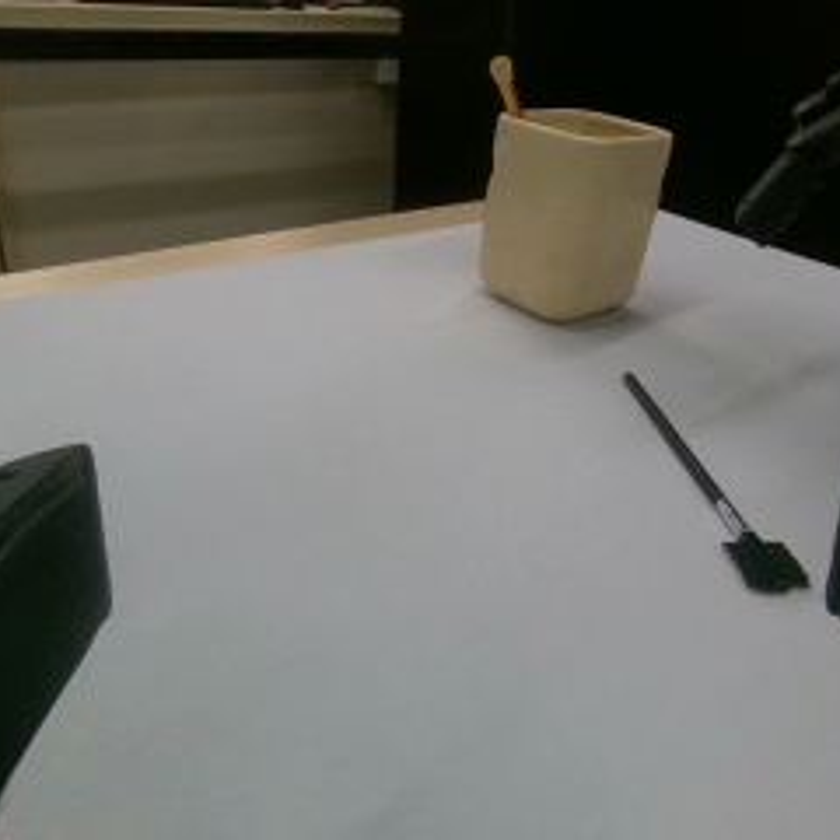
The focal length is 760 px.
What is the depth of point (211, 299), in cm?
45.5
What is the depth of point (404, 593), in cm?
25.8
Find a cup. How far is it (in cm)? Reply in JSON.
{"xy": [579, 159], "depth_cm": 40.8}
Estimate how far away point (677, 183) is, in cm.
117.1
